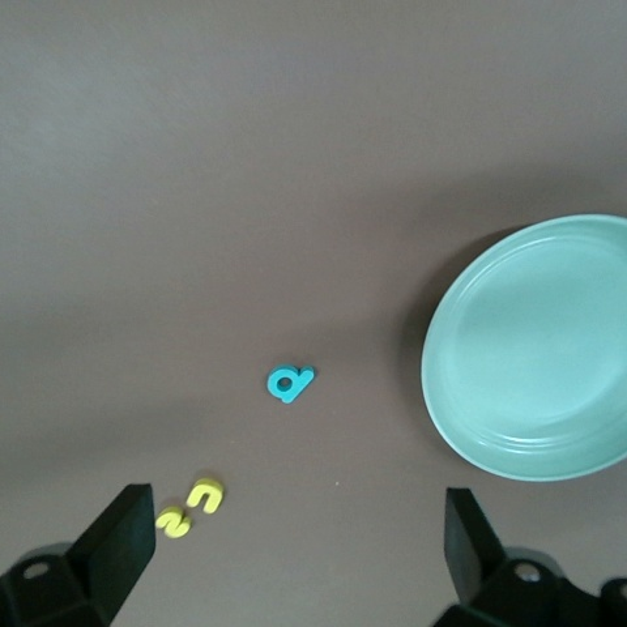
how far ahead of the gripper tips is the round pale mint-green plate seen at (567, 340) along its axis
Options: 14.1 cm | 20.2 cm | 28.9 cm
20.2 cm
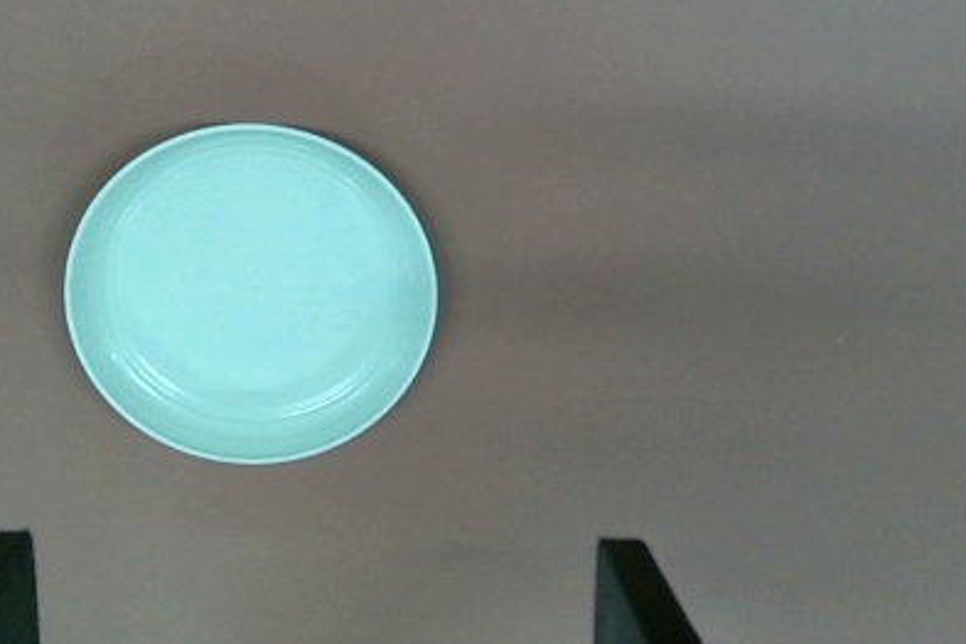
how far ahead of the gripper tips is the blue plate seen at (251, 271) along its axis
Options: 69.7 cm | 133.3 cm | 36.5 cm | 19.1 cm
36.5 cm
